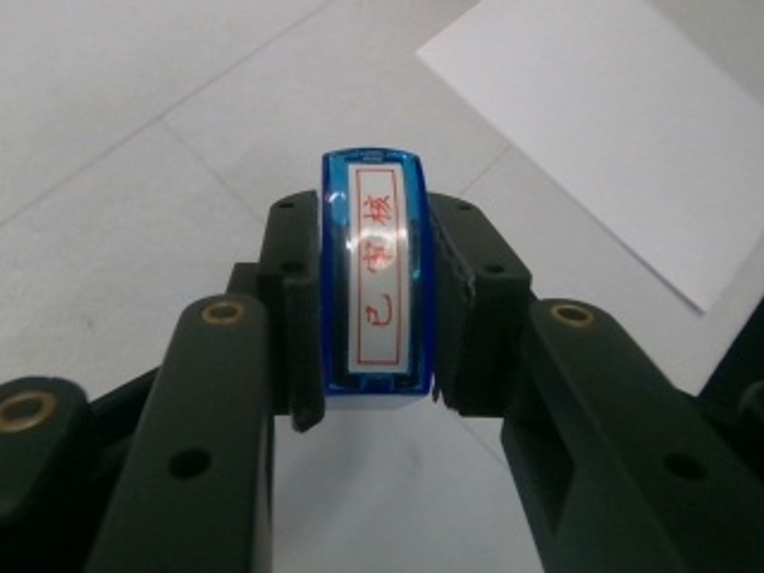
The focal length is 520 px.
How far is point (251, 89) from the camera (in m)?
0.186
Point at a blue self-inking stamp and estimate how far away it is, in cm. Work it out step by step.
Location: (378, 299)
Edges: (374, 148), (380, 392)
Apparent span = sqrt((380 - 374)^2 + (392 - 148)^2) = 244 px
True span ≈ 4.7 cm
Distance from the camera = focal length * true span / apparent span = 520 * 4.7 / 244 = 10.0 cm
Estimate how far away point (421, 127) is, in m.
0.193
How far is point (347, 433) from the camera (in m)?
0.155
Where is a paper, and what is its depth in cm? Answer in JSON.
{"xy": [581, 75], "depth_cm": 21.3}
